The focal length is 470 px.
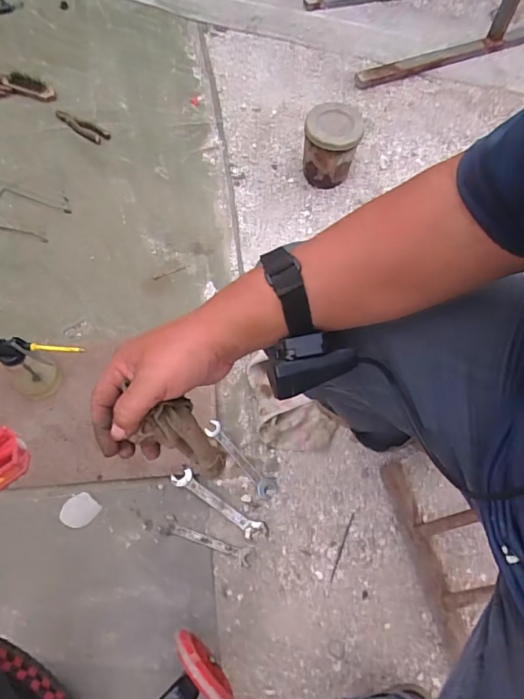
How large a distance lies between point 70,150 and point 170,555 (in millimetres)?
931

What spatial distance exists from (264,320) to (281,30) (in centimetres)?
129.9

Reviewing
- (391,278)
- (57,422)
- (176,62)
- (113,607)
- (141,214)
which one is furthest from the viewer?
(176,62)

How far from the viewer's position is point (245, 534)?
29.47 inches

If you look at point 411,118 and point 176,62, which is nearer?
point 411,118

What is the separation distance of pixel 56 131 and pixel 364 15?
2.998 ft

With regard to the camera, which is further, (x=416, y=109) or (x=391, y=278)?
(x=416, y=109)

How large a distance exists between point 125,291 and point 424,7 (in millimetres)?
1166

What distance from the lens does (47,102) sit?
1.19 metres

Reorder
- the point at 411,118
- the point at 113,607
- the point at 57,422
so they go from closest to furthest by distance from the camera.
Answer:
the point at 113,607 → the point at 57,422 → the point at 411,118

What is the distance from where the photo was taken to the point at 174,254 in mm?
1010

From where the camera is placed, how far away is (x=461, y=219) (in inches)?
12.33

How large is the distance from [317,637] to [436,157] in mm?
1055

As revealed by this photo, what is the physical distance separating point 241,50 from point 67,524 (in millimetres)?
1288

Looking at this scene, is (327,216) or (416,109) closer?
(327,216)

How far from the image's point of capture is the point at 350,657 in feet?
2.23

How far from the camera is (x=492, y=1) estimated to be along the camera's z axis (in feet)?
4.34

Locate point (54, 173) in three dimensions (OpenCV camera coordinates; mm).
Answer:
(-474, -402, 1068)

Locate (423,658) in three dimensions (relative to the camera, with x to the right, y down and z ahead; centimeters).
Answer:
(23.7, 45.4, 68.8)

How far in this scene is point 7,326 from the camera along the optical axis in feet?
2.96

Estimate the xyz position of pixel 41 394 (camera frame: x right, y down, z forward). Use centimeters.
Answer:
(-38.5, 7.8, 81.7)

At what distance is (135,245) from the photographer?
102.1cm

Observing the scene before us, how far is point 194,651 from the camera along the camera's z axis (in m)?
0.58
